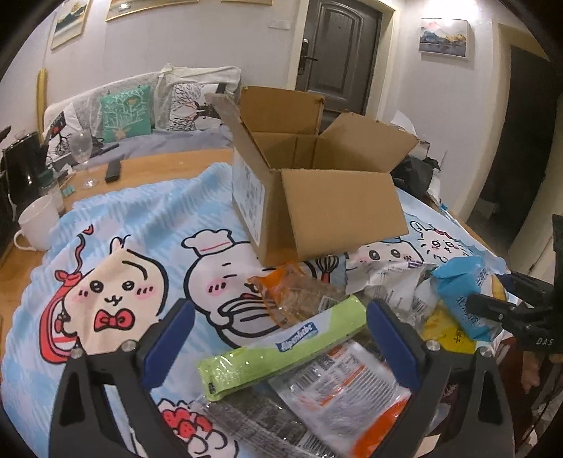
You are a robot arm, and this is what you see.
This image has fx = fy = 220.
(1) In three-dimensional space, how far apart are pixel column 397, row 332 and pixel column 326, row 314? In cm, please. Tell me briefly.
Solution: Around 8.0cm.
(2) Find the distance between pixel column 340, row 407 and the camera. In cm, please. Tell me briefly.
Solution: It's roughly 10.9cm from the lens.
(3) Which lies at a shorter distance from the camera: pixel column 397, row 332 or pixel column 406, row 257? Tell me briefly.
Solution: Pixel column 397, row 332 sits closer.
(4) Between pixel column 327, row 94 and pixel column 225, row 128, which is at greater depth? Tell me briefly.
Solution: Pixel column 327, row 94, it's more distant.
